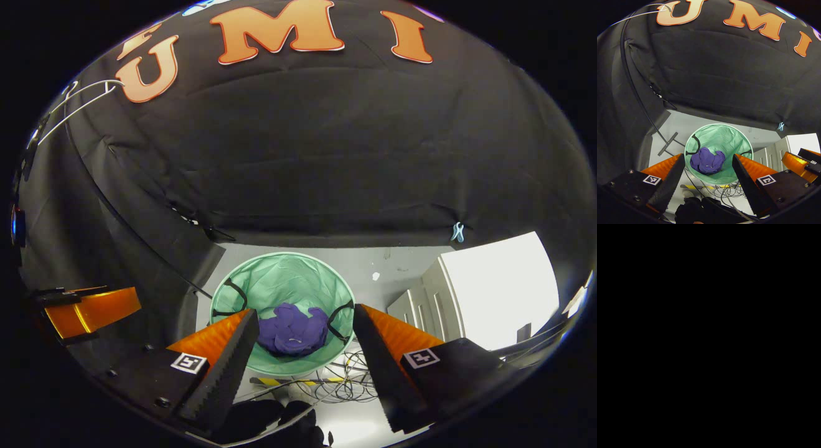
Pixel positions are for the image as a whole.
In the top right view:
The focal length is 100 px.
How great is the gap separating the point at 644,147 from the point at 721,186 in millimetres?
845

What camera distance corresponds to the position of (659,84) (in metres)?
0.847

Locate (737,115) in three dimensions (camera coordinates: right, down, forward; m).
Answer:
(0.305, 0.039, 1.021)

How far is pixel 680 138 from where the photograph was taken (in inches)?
37.83

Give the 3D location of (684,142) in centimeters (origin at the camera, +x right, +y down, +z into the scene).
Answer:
(-24.6, 34.8, 93.3)

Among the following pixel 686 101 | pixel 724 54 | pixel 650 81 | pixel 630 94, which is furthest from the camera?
pixel 686 101

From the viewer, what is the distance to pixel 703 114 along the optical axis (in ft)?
3.703

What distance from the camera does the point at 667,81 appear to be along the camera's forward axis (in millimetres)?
802

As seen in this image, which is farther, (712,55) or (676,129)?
(676,129)

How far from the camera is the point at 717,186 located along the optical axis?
0.569 meters

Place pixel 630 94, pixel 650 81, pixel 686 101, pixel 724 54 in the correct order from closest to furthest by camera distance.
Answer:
pixel 724 54 → pixel 630 94 → pixel 650 81 → pixel 686 101

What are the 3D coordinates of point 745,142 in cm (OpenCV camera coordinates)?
(18.5, 17.5, 46.1)

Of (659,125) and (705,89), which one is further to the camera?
(659,125)

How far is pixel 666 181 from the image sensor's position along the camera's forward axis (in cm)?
7.3

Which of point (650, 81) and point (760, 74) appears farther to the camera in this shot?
point (650, 81)

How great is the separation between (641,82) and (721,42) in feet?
2.351

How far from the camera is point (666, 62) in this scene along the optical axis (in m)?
0.633

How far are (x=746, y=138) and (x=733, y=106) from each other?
515mm

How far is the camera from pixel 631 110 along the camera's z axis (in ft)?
2.157

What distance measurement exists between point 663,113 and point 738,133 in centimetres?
91.6

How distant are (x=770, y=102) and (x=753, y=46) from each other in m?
0.584

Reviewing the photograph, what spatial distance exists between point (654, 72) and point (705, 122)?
0.813m

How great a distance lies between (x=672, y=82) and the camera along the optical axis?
31.87 inches
